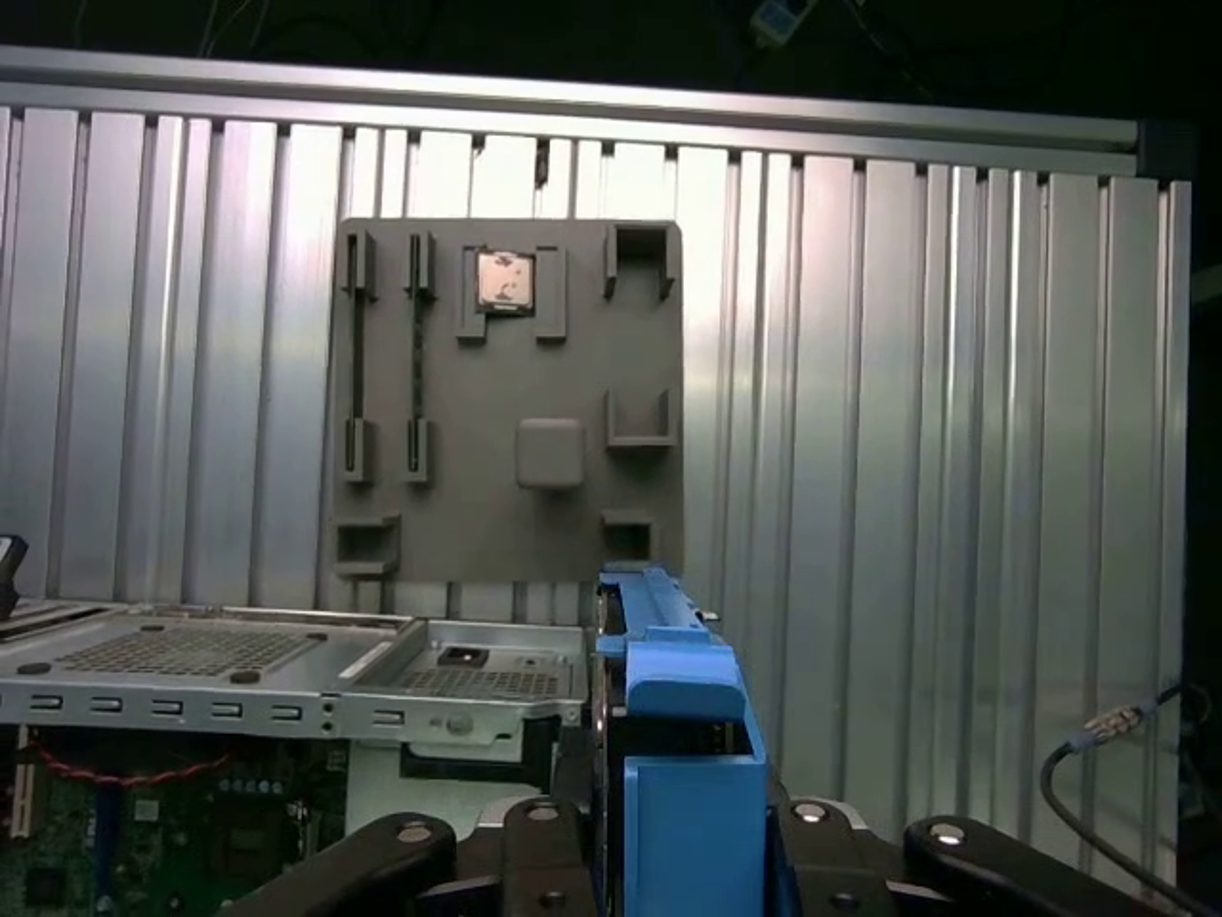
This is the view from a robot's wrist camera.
How broad is the grey fixture plate at (516, 402)? Reply in plain English.
Answer: I'd say 20.5cm.
